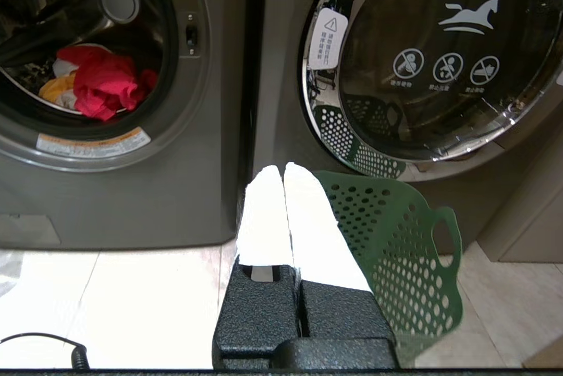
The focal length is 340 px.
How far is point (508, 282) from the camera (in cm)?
97.2
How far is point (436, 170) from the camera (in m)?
0.747
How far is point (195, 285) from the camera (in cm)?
90.7
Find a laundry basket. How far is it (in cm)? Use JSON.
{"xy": [386, 217], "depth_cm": 81.7}
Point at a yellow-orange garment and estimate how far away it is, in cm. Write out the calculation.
Pixel: (62, 84)
Endpoints: (44, 98), (74, 72)
Apparent size = sqrt((74 - 44)^2 + (98 - 72)^2) = 40 px
Actual size: about 9.8 cm
Distance = focal length * actual size / apparent size = 340 * 9.8 / 40 = 83.3 cm
